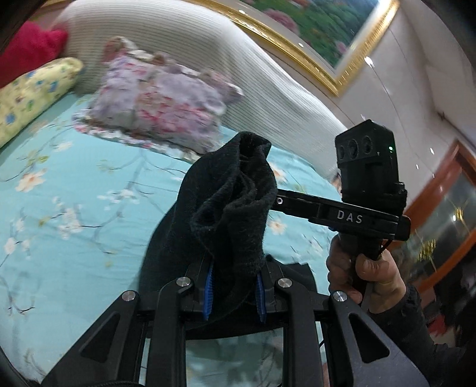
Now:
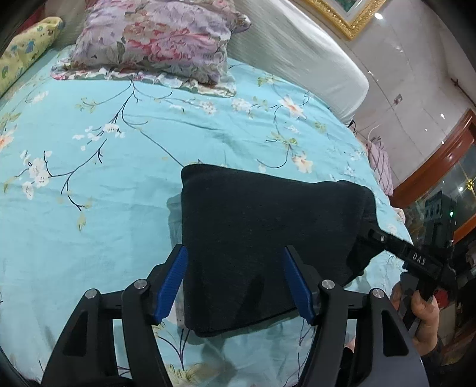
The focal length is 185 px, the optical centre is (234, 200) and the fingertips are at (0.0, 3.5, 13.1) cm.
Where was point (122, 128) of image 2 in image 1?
[136, 195]
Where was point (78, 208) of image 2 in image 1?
[106, 254]
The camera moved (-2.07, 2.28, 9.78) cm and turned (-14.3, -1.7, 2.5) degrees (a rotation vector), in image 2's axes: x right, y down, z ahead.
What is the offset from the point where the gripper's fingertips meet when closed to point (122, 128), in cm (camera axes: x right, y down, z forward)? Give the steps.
In image 1: (136, 195)
Lens distortion: too large to triangulate
Depth ≈ 21.2 cm
Right of the camera ≈ -15.9 cm
Down from the camera ≈ -10.3 cm
Offset = (right, down, depth) - fingertips = (-15.9, -10.3, 21.2) - (0.0, 3.5, 13.1) = (-15.9, -13.8, 8.1) cm
Between the fingers? no
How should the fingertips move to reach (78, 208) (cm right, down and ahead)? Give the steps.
In image 1: (106, 254)
Lens distortion: too large to triangulate
Depth ≈ 14.0 cm
Right of the camera ≈ -16.1 cm
Down from the camera ≈ 0.8 cm
Offset = (right, down, depth) - fingertips = (-16.1, 0.8, 14.0) - (0.0, 3.5, 13.1) = (-16.1, -2.7, 0.9) cm
Between the fingers? no
